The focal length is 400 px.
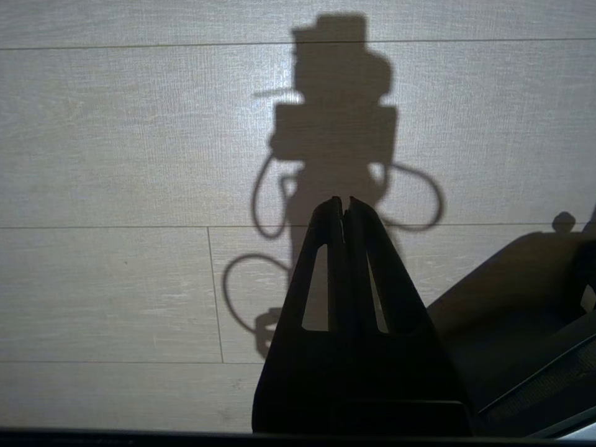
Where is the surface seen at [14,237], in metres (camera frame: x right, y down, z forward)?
(-0.343, 0.017, 0.496)

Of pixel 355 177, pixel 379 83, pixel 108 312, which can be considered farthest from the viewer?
pixel 108 312

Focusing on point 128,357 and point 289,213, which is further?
point 128,357

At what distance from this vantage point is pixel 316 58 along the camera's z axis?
0.41 metres

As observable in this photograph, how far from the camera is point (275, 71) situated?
41.7cm

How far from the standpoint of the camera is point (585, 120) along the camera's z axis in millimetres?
418

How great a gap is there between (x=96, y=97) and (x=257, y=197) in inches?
7.84

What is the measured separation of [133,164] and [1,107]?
0.15m

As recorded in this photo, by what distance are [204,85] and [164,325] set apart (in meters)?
0.30

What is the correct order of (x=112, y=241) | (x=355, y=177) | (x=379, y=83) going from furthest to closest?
(x=112, y=241)
(x=355, y=177)
(x=379, y=83)

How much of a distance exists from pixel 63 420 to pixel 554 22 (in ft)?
2.62

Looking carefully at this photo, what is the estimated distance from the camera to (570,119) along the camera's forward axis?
419 mm

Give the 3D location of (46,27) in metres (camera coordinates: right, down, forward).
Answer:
(-0.253, -0.198, 0.414)

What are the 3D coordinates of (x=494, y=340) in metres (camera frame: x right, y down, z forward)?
(0.221, 0.132, 0.445)

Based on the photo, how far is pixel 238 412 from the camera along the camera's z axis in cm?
57.2

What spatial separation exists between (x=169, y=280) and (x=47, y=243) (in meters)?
0.15

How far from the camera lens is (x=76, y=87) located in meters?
0.43

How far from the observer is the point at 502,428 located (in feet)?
0.97

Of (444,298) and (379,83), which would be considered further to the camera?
(444,298)

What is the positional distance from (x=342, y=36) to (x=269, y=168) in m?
0.15

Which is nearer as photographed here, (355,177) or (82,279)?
(355,177)

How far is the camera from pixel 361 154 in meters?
0.44

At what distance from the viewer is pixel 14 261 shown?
1.664 feet
